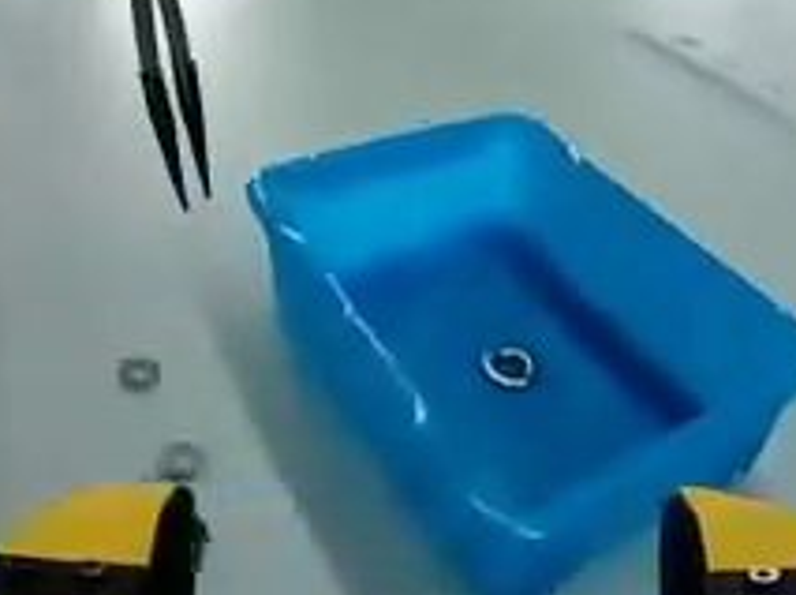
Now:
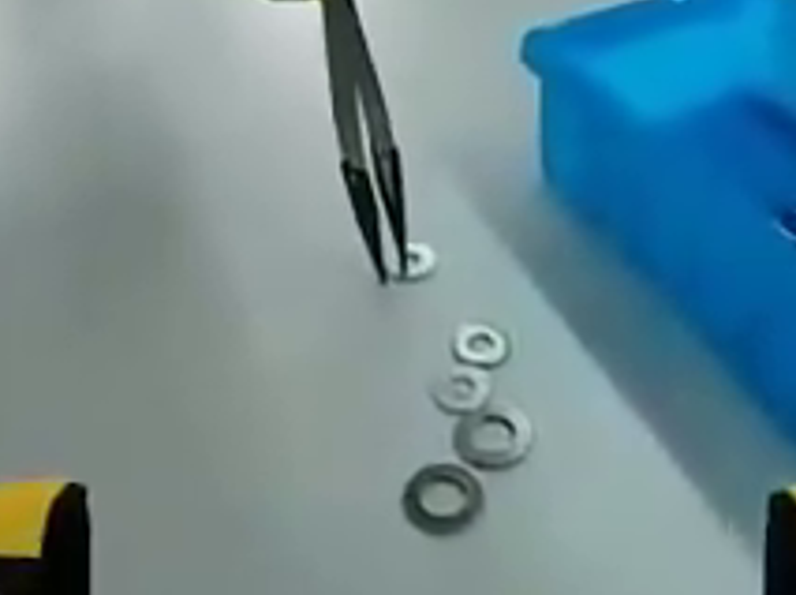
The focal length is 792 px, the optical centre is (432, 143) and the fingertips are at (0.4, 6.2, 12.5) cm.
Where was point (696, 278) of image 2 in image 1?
[374, 418]
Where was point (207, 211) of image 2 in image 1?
out of view
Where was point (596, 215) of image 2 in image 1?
[302, 345]
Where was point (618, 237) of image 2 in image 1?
[319, 369]
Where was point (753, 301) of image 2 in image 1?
[411, 448]
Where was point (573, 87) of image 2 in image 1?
[290, 228]
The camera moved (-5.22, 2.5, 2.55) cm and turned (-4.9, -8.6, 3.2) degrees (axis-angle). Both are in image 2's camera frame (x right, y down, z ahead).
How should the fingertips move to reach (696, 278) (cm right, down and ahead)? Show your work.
Match in image 1: (374, 418)
Lens distortion: too large to triangulate
Depth by eye ≈ 20.9 cm
Right of the camera ≈ 7.3 cm
Down from the camera ≈ 3.7 cm
Offset = (right, down, depth) - fingertips = (7.3, 3.7, 20.9) - (0.4, 6.2, 12.5) = (6.9, -2.5, 8.4) cm
Is that point where the fingertips would close? no
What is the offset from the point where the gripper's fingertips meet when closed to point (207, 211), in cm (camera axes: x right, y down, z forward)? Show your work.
Match in image 1: out of view, so can't triangulate
Depth by eye ≈ 28.0 cm
Right of the camera ≈ -8.2 cm
Down from the camera ≈ 2.5 cm
Offset = (right, down, depth) - fingertips = (-8.2, 2.5, 28.0) - (0.4, 6.2, 12.5) = (-8.6, -3.7, 15.5) cm
Is that point where the fingertips would close? no
